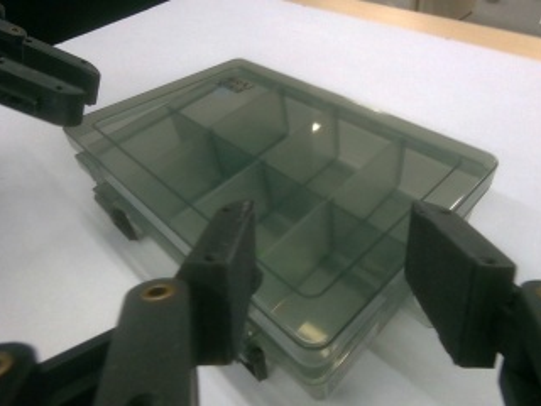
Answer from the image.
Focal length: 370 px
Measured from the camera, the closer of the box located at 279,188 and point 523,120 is the box located at 279,188.
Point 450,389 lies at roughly 14.6 centimeters from the camera.
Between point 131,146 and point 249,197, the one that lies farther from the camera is point 131,146.
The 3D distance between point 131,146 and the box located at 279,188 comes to 11.3 centimeters.
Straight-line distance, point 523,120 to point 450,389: 20.4 centimeters.
